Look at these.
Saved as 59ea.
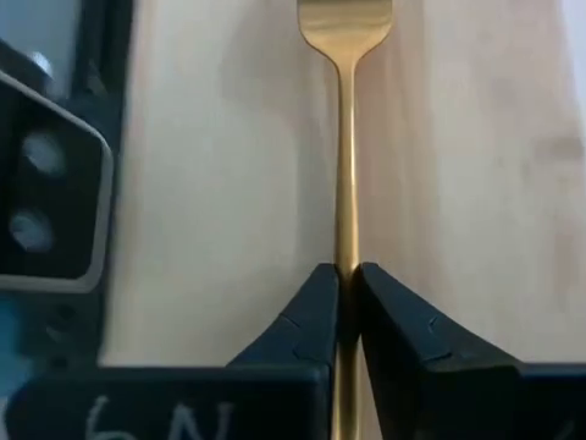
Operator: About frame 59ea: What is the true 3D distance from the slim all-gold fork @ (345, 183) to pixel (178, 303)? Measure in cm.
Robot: 5.7 centimeters
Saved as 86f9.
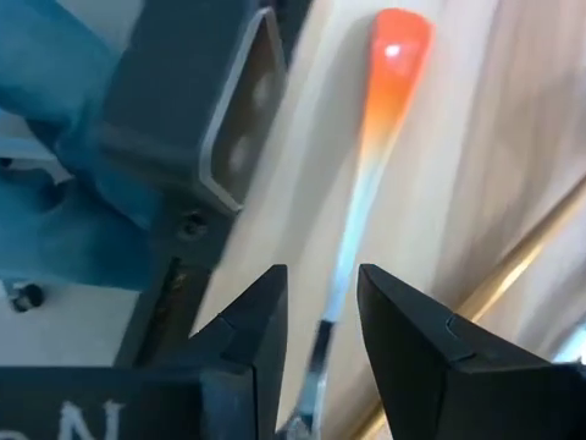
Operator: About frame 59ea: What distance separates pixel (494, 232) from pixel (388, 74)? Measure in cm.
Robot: 5.6 centimeters
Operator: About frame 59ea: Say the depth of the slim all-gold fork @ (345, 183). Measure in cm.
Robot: 10.8 centimeters
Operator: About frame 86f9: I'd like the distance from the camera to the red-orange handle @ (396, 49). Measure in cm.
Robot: 13.0 centimeters
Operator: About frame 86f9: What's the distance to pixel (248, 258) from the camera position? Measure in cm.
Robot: 12.7 centimeters
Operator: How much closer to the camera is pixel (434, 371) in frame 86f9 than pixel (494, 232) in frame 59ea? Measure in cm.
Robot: 4.0 centimeters
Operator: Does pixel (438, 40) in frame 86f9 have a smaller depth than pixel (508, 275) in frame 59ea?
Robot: No
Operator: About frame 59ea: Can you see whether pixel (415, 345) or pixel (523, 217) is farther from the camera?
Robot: Pixel (523, 217)
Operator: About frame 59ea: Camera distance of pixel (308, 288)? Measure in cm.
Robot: 8.8 centimeters
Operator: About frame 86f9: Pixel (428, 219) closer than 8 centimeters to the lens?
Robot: No
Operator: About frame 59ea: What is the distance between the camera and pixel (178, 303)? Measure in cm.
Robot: 11.3 centimeters
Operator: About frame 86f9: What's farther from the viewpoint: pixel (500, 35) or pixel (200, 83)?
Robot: Pixel (500, 35)
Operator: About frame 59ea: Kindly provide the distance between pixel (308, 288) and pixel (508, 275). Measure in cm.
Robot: 5.6 centimeters
